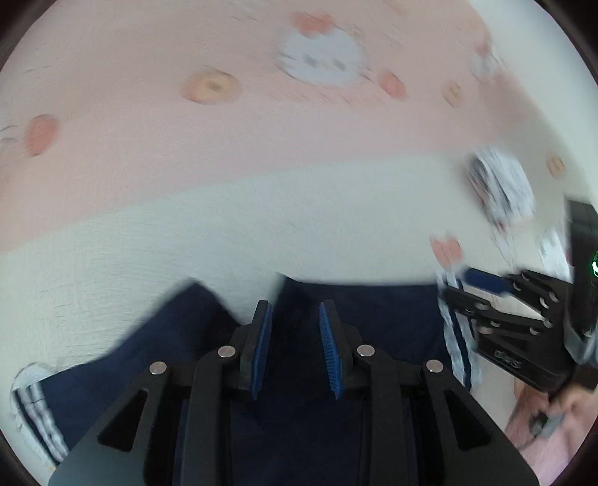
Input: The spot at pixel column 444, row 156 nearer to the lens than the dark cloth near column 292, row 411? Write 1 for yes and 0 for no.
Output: 0
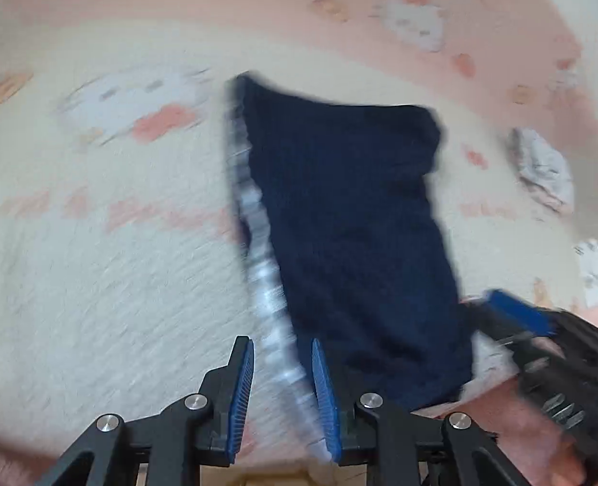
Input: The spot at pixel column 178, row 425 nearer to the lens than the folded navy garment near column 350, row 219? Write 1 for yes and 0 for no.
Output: 1
